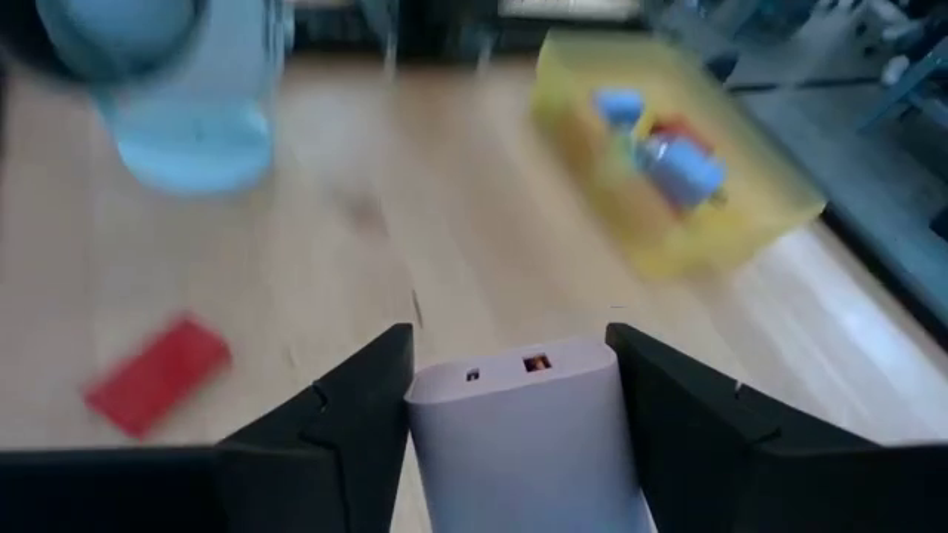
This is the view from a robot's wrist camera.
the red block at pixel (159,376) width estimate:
3.4 centimetres
